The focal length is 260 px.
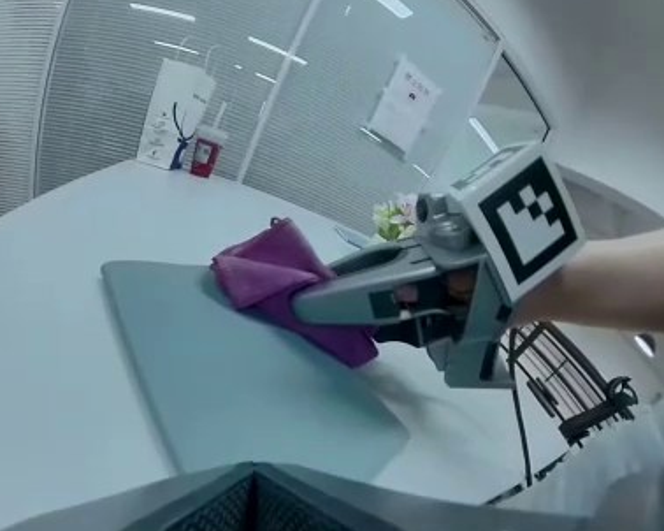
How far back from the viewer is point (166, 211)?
347 mm

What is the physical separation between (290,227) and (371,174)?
62.44 inches

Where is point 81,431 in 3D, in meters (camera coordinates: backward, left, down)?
(-0.064, 0.104, 0.067)

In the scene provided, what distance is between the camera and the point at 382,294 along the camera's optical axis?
0.175m

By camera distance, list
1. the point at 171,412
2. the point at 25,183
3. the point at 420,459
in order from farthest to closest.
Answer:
the point at 25,183 > the point at 420,459 > the point at 171,412

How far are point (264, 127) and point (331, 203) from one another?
57.1cm

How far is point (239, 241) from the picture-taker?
0.371 meters

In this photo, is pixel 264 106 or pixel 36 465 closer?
pixel 36 465

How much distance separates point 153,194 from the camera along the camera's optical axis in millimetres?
398

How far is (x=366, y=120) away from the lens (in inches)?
59.95

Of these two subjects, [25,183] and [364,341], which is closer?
[364,341]

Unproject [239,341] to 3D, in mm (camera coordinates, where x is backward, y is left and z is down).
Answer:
(-164, 61, 50)

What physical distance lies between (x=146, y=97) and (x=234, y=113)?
441 mm

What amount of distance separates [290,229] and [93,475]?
192mm

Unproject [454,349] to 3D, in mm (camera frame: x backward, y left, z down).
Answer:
(-188, -91, 56)

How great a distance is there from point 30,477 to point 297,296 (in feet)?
0.615

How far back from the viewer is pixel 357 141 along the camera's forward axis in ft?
5.103

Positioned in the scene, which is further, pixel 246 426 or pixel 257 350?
pixel 257 350

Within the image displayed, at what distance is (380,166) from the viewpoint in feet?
5.495

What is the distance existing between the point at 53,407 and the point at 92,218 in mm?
251

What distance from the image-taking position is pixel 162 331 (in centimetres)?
13.3

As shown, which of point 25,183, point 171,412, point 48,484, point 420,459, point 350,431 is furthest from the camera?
point 25,183

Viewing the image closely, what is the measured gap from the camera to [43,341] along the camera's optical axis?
84mm
